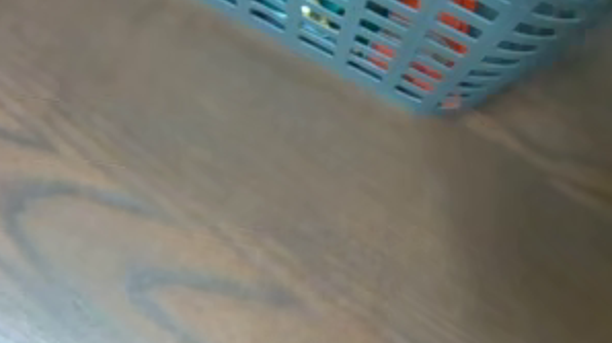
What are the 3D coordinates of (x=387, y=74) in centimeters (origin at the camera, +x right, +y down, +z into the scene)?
(5.5, -6.4, 44.3)

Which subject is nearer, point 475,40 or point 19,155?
point 475,40

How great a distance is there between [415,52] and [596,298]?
0.782 feet

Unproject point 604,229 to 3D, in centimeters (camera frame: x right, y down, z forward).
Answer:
(23.0, 4.4, 48.7)

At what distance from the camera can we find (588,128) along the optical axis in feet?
1.676

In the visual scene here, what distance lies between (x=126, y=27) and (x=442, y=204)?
10.22 inches

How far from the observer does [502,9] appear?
30.2cm

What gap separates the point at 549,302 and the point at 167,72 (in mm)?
321

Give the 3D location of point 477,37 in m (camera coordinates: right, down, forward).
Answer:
(0.089, -0.069, 0.341)

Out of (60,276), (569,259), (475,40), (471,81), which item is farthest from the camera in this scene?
(569,259)

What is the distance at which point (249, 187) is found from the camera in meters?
0.471

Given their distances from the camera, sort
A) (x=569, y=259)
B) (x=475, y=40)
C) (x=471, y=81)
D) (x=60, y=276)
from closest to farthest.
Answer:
(x=475, y=40) → (x=471, y=81) → (x=60, y=276) → (x=569, y=259)

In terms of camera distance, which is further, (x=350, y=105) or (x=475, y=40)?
(x=350, y=105)

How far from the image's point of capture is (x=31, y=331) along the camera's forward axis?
43.2cm

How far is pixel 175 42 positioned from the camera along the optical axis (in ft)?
1.628

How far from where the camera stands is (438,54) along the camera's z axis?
0.376 metres

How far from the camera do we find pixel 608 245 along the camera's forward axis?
1.588 ft

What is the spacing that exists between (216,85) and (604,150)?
30.3 centimetres

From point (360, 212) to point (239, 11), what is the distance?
0.164 metres

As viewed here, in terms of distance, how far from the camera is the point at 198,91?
48.7 cm

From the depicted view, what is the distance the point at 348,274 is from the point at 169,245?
12.1 cm

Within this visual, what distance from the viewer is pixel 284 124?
487 mm

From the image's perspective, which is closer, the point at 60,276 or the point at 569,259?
the point at 60,276
